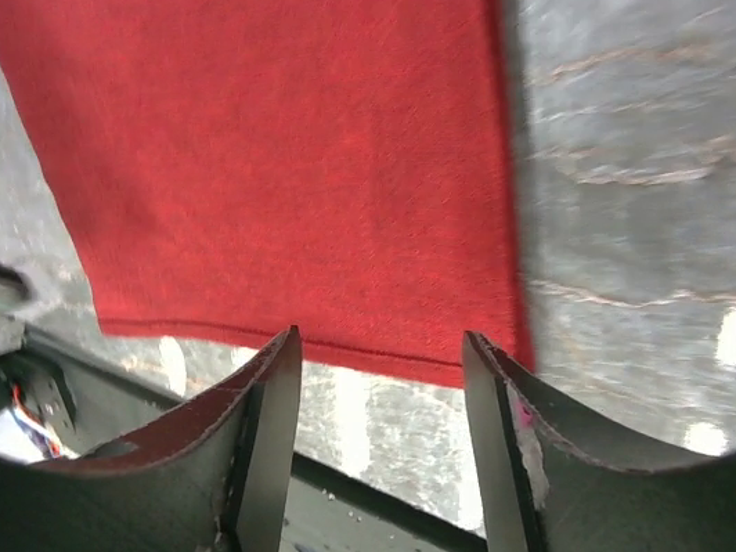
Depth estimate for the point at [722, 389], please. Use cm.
approx. 15.9cm

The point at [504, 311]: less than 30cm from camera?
yes

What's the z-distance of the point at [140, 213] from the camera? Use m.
approx. 0.280m

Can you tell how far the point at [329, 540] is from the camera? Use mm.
approx. 322mm

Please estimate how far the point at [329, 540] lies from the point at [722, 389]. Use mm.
approx. 242mm

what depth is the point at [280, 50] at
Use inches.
approx. 7.6in

